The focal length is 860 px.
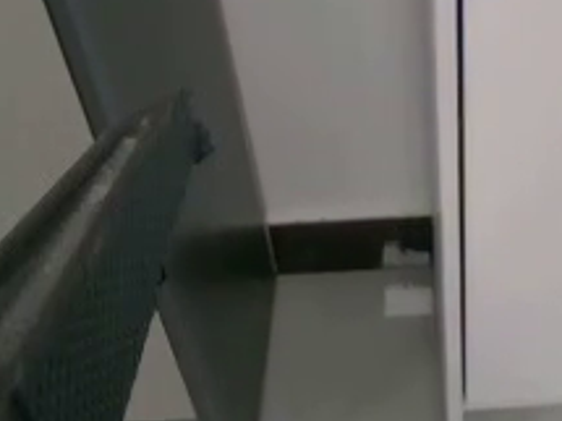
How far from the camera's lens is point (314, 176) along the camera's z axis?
0.90 metres

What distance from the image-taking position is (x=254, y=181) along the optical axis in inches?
34.65

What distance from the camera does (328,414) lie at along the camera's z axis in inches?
35.28

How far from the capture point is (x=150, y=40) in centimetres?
54.4

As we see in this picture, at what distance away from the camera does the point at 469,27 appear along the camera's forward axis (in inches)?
16.96

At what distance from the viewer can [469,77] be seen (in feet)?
1.49

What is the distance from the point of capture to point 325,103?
83.1 centimetres

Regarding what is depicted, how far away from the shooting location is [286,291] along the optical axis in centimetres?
99.9

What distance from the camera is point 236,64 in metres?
0.80
